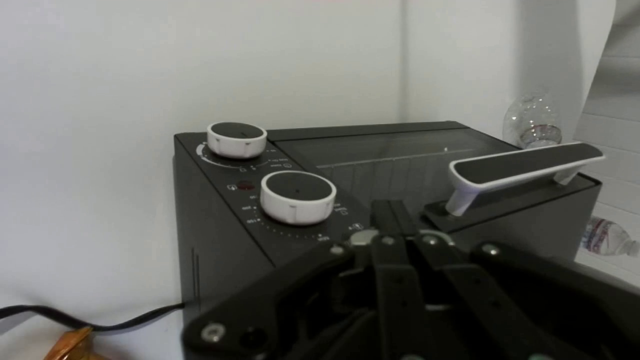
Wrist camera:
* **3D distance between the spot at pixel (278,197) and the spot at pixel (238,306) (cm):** 9.5
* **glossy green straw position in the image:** no glossy green straw in this image
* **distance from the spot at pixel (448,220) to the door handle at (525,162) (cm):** 7.6
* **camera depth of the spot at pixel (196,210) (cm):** 25.4
